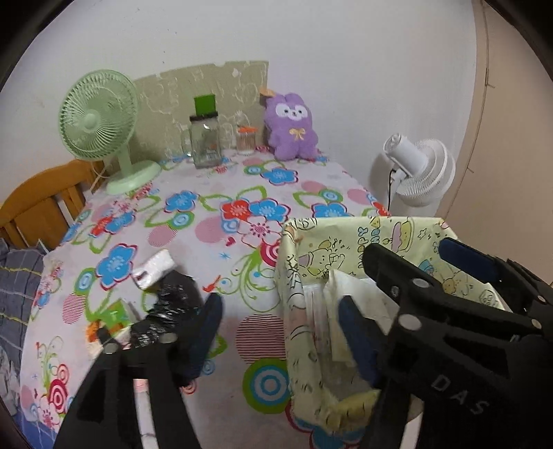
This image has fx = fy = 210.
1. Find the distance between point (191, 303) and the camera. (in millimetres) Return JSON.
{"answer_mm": 200}
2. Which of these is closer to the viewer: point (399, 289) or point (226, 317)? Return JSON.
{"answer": "point (399, 289)"}
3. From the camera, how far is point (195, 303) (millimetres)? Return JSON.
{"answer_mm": 203}
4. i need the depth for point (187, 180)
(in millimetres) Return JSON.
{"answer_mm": 448}
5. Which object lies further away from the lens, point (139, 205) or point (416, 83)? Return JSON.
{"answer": "point (416, 83)"}
